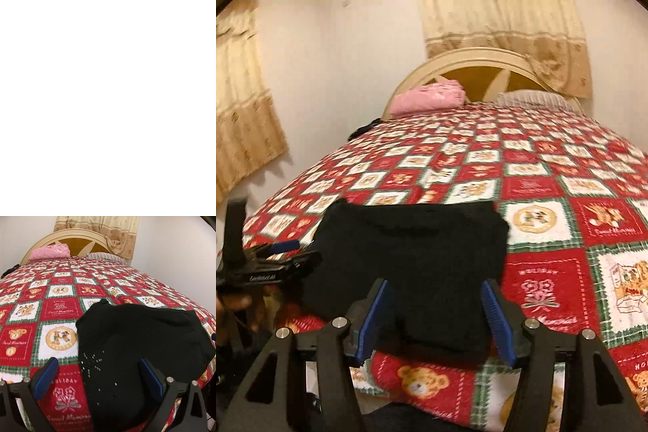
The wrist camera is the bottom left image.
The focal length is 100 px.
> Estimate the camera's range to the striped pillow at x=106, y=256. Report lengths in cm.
About 125.6 cm.
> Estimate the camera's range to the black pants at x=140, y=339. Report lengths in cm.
About 12.9 cm.
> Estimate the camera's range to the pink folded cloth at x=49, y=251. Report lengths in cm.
About 88.5 cm.
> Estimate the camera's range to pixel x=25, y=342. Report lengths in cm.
About 12.0 cm.
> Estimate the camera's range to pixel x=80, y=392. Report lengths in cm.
About 9.3 cm.
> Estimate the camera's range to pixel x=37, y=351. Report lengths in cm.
About 11.5 cm.
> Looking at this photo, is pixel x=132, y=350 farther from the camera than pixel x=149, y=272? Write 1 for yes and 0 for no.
0
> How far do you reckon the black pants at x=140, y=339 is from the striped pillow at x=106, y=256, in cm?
About 151.2 cm.
